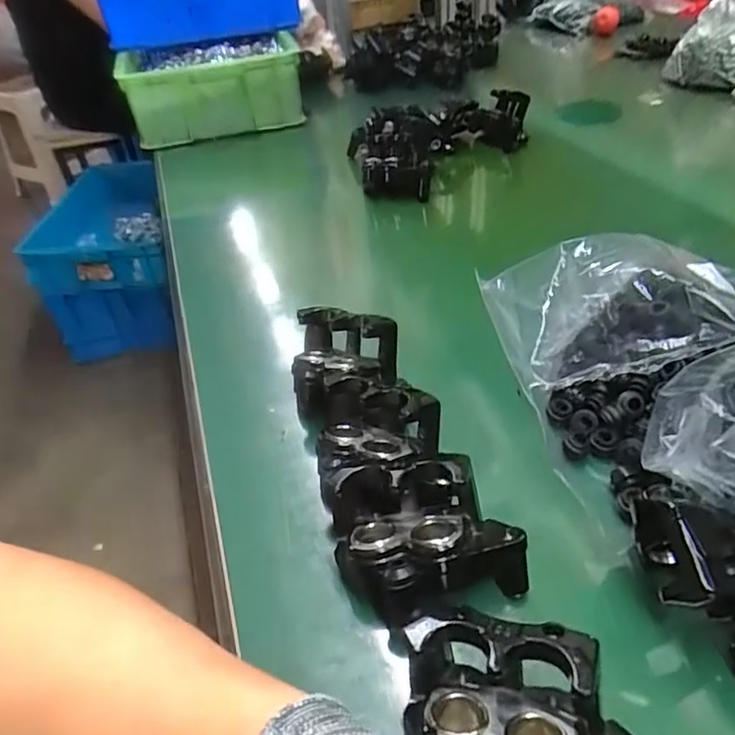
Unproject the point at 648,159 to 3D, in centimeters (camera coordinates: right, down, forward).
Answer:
(46.5, -34.4, 97.1)

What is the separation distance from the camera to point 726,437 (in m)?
0.311

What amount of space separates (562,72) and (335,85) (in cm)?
50.7

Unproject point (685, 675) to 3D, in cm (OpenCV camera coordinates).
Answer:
(17.7, 17.2, 32.6)

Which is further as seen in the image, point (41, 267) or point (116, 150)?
point (116, 150)

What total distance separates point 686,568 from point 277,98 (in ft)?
2.985

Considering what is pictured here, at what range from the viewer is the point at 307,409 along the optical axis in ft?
1.406

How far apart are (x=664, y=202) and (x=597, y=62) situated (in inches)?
18.21

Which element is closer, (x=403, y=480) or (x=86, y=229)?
(x=403, y=480)

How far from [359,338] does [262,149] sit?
0.682m

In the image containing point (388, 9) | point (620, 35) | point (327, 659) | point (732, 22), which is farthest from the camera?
point (388, 9)

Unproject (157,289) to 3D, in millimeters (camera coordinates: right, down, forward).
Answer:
(-548, -204, 1525)

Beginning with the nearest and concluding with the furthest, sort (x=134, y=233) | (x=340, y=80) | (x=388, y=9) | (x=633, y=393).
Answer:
1. (x=633, y=393)
2. (x=340, y=80)
3. (x=388, y=9)
4. (x=134, y=233)

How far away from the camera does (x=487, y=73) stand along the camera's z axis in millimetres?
1129

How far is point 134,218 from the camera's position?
1617 millimetres

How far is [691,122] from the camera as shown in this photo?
0.914 meters

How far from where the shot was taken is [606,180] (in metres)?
1.008

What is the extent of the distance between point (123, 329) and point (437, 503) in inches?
57.92

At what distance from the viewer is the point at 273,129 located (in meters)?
0.982

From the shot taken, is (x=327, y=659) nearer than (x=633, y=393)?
Yes

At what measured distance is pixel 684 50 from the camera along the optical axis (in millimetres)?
921

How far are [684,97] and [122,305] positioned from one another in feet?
4.429

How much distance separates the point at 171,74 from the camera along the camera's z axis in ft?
2.906
